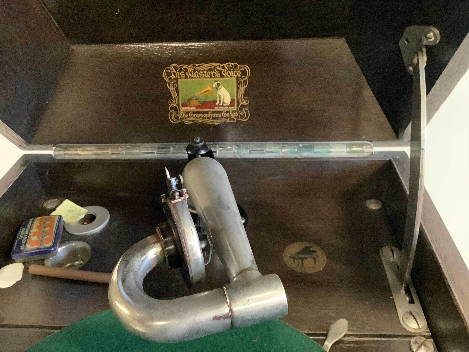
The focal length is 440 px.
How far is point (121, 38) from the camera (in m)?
0.40
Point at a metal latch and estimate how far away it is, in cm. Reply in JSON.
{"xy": [416, 180], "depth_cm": 32.7}
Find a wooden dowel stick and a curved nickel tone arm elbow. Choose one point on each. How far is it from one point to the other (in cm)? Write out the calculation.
Wooden dowel stick: at (69, 273), depth ≈ 38.1 cm
Curved nickel tone arm elbow: at (189, 257), depth ≈ 30.9 cm
Offset across the image ≈ 11.5 cm
Depth offset = 38.1 - 30.9 = 7.2 cm
Straight-line distance = sqrt(offset across the image^2 + depth offset^2) = sqrt(11.5^2 + 7.2^2) = 13.6 cm
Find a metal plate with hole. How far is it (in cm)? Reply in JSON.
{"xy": [401, 294], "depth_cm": 36.1}
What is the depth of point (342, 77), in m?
0.41
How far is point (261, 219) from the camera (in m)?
0.45
